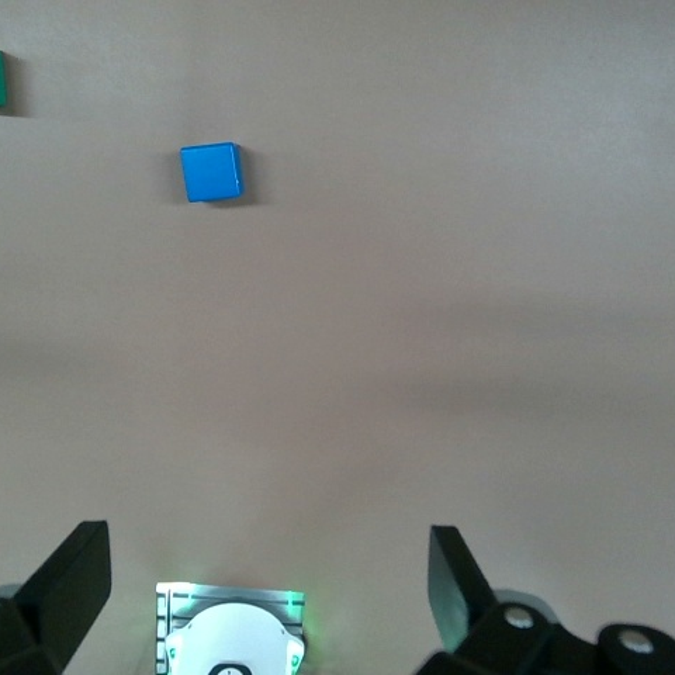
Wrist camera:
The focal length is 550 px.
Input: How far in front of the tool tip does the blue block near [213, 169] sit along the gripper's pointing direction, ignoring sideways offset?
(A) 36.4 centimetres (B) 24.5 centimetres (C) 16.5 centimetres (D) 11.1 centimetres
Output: (A) 36.4 centimetres
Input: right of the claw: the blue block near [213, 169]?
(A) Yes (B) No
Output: (B) No
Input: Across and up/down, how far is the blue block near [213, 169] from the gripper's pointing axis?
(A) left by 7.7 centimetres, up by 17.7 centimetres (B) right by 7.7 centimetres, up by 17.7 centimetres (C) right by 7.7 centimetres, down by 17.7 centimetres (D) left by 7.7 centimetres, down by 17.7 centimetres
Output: (A) left by 7.7 centimetres, up by 17.7 centimetres
